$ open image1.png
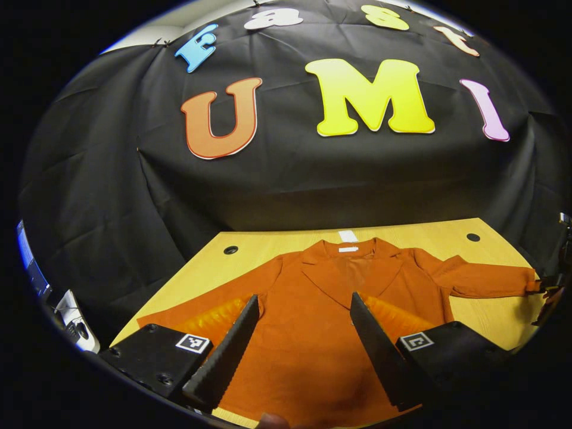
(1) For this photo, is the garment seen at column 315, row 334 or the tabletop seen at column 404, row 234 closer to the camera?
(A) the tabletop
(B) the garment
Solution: B
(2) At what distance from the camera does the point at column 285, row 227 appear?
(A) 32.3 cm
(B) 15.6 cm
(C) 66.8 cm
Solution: C
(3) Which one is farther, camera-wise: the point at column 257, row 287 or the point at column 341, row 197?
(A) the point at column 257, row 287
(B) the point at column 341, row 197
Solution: B
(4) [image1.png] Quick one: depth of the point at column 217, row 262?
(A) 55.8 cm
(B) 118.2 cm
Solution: A
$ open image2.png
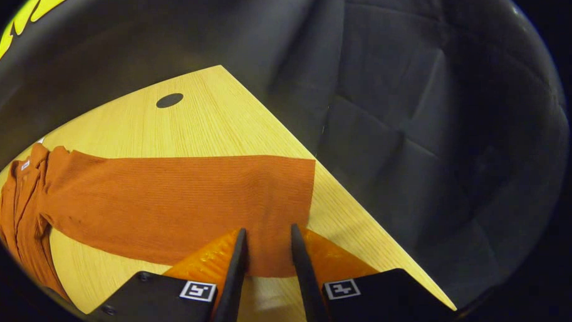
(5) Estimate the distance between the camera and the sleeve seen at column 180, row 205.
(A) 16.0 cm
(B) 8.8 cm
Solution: A
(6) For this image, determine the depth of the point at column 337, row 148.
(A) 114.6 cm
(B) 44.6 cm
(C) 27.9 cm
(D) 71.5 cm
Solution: D
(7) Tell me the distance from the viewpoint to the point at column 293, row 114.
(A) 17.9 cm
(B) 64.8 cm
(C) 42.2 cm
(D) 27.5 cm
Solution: B
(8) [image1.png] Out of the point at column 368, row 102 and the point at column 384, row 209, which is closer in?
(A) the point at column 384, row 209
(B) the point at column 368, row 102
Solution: B
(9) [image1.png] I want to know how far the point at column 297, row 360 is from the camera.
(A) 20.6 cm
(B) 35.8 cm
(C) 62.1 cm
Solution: A
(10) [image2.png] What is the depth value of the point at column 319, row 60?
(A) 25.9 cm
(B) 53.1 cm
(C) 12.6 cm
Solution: B
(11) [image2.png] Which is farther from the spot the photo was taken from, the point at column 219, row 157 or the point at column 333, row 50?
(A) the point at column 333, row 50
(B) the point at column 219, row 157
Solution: A
